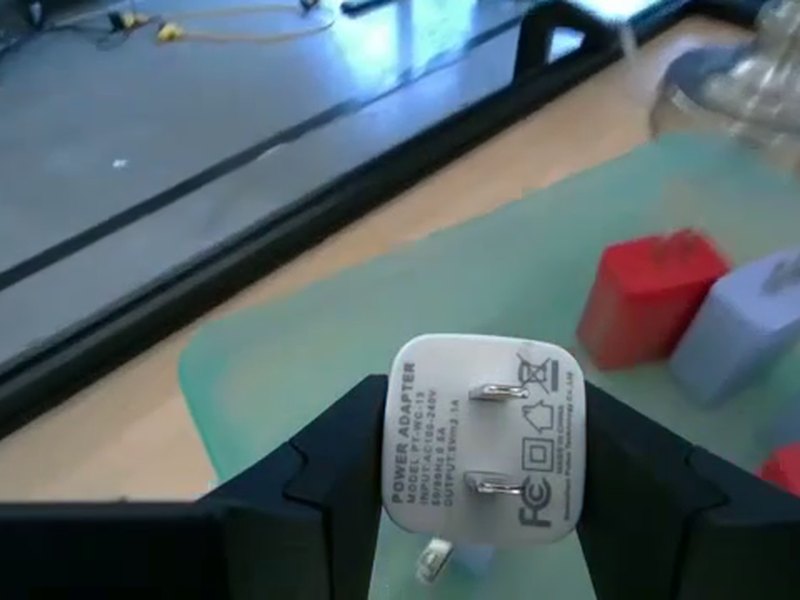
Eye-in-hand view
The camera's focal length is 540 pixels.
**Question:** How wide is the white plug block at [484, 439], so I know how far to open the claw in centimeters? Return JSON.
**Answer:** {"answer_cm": 3.1}

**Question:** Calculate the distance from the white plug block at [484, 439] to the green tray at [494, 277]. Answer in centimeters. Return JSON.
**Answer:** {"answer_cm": 20.4}

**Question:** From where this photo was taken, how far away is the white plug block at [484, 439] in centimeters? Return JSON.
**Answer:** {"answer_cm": 8.2}

